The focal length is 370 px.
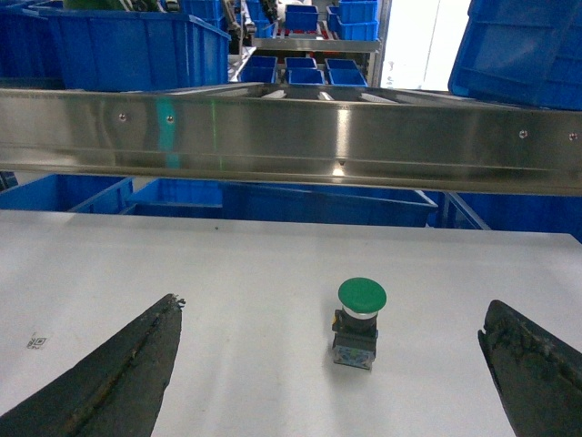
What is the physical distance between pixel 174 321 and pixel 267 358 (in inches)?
9.78

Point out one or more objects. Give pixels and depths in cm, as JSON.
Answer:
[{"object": "green button", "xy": [361, 319], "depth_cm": 29.6}]

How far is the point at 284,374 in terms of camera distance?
0.308m

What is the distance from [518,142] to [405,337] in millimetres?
283

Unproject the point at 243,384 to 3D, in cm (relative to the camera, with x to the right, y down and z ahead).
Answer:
(-4.5, 13.1, 30.0)

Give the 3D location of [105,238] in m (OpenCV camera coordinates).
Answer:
(-0.253, 0.016, 0.477)

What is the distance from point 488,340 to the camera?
97 mm

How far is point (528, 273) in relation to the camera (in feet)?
1.465

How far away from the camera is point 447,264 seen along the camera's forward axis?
45.3 centimetres

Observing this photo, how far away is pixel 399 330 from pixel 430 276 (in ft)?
0.353

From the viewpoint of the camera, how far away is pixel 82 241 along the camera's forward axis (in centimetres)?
46.9

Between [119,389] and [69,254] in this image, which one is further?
[69,254]

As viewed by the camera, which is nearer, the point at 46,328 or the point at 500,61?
the point at 46,328

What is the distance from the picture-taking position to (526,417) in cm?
8.3

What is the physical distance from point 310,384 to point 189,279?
187 mm

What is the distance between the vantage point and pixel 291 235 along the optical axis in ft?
1.631

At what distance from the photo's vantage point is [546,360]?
76mm

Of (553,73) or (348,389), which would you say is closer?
(348,389)
